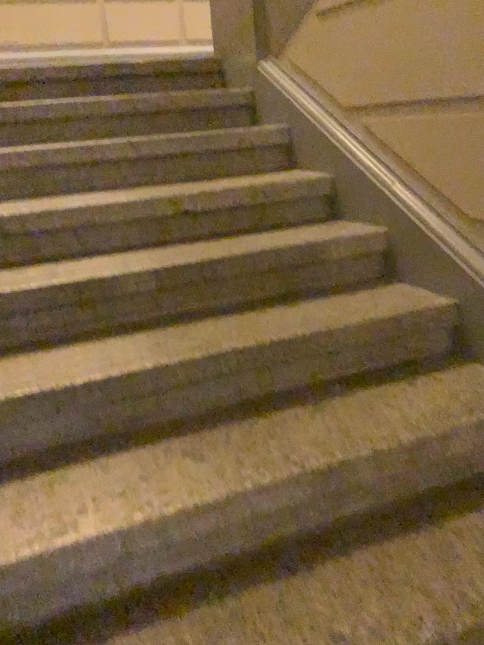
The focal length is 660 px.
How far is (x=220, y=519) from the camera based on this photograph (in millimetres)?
1228

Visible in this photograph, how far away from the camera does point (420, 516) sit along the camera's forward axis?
1356mm

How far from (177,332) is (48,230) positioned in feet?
2.07

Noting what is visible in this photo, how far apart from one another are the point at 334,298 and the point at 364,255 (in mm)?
286

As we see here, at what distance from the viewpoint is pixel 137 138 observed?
7.54ft

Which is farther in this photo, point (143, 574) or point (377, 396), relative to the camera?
point (377, 396)

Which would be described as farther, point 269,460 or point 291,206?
point 291,206

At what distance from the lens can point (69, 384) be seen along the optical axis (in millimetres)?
1422

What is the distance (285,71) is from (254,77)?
23 cm

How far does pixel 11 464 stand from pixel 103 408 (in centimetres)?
22

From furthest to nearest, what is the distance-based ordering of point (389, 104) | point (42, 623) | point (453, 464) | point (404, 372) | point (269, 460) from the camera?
point (389, 104)
point (404, 372)
point (453, 464)
point (269, 460)
point (42, 623)

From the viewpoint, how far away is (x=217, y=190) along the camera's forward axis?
2147 mm

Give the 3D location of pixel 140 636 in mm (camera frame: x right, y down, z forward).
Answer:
(-163, 506, 1056)

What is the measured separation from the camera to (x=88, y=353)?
1.48 metres

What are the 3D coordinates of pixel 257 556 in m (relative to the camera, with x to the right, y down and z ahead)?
(0.03, 0.45, 1.25)

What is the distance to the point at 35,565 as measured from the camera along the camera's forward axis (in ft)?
3.68

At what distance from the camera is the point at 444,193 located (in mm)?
1752

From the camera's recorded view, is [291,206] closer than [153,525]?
No

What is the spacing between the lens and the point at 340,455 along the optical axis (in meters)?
1.32

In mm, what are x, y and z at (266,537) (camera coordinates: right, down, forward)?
(48, 417, 1264)

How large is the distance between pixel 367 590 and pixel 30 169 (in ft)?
5.65

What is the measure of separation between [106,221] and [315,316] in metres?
0.78

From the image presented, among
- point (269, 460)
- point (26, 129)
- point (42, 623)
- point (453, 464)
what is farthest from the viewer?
point (26, 129)
